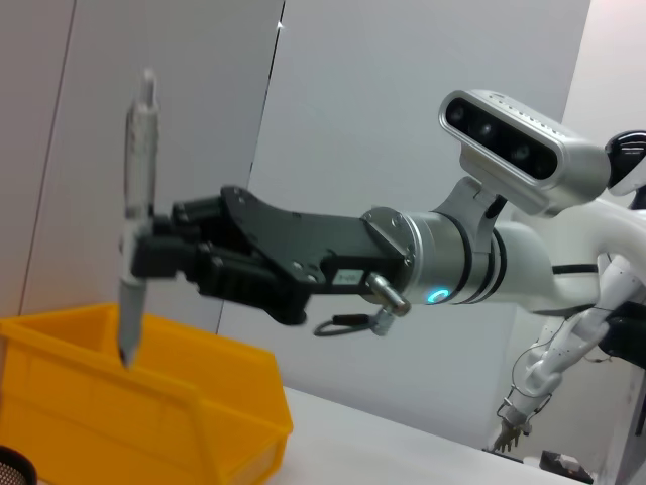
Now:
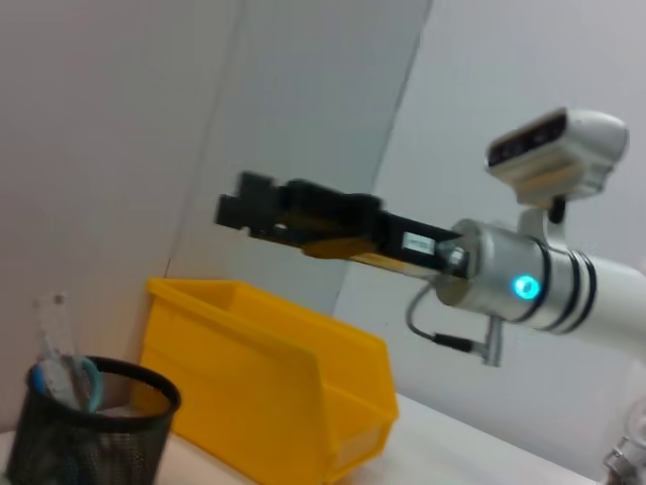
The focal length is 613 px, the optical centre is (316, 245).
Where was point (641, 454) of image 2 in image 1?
[528, 402]
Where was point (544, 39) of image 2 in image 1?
[406, 23]
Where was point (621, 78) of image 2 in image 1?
[481, 59]
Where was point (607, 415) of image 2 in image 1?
[493, 386]
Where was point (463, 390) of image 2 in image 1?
[359, 378]
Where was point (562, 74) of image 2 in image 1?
[426, 57]
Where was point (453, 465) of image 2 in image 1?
[354, 462]
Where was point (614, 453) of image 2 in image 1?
[505, 403]
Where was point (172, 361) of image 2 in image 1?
[37, 408]
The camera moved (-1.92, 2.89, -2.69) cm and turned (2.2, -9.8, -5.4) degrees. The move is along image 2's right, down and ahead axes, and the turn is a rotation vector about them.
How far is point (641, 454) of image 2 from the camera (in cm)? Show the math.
Same point in image 1: (528, 402)
Lens distortion: small
With the camera's turn undone = (528, 402) rotated by (-2.2, 9.8, 5.4) degrees = (638, 467)
Shift in y = 467 - 454 = 13 px
Pixels from centre = 467 - 245 = 222 px
Depth = (focal length × move down - pixels from centre × move ahead) / shift = (613 × 2.89 - 222 × (-2.69)) / 13 = (1771.57 - (-597.18)) / 13 = 2368.75 / 13 = 182.2 cm
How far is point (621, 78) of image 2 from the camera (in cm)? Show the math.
Same point in image 1: (481, 59)
Lens distortion: small
With the camera's turn undone = (481, 59) rotated by (-2.2, 9.8, 5.4) degrees = (615, 95)
Shift in y = 95 - 78 = 17 px
Pixels from centre = 95 - 245 = -150 px
Depth = (focal length × move down - pixels from centre × move ahead) / shift = (613 × 2.89 - (-150) × (-2.69)) / 17 = (1771.57 - 403.5) / 17 = 1368.07 / 17 = 80.5 cm
